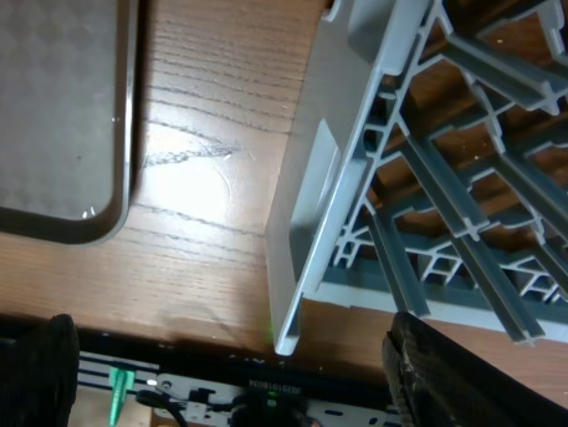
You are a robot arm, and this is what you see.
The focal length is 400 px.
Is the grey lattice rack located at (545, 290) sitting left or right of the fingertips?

For the grey lattice rack located at (545, 290), it's right.

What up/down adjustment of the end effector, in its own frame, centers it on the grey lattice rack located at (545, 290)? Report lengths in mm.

The up/down offset of the grey lattice rack located at (545, 290) from the tool axis, in gripper coordinates, is 92 mm down.

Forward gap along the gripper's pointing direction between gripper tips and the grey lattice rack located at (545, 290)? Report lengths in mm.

Roughly 144 mm ahead of the tips.

